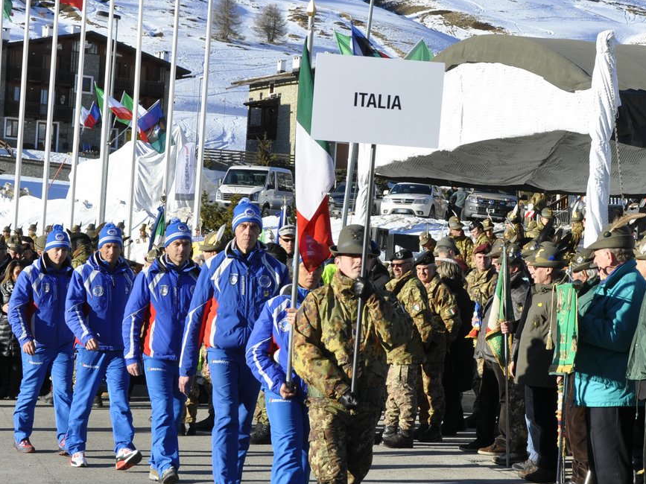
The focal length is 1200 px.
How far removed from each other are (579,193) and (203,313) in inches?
366

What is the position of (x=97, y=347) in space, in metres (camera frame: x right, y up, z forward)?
(-1.96, -0.92, 10.58)

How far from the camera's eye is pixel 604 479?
7.98 metres

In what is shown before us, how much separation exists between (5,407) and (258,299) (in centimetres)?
684

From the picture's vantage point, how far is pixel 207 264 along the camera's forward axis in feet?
30.7

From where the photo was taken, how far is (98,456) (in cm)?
1120

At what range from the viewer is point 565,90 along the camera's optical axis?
39.7 ft

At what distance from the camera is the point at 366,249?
688 cm

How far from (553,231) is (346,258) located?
723 centimetres

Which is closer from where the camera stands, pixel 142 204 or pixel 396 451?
pixel 396 451

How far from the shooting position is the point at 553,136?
15.7 m

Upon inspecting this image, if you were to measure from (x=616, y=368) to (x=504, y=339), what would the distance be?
345 cm

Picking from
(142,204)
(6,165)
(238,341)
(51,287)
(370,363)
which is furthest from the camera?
(6,165)

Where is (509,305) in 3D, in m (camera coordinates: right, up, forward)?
(1.72, -0.59, 11.03)

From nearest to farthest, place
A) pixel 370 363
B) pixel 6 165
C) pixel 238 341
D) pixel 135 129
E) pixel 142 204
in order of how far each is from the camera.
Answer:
1. pixel 370 363
2. pixel 238 341
3. pixel 135 129
4. pixel 142 204
5. pixel 6 165

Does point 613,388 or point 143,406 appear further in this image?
point 143,406

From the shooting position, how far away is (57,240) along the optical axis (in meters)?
11.5

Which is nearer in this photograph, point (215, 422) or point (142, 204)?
point (215, 422)

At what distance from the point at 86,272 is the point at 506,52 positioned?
5462 mm

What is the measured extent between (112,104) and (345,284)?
27117 millimetres

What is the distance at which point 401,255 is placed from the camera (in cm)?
1292

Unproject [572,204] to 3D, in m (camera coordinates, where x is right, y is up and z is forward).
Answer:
(4.86, 0.74, 23.19)

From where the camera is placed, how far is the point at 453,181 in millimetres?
17096
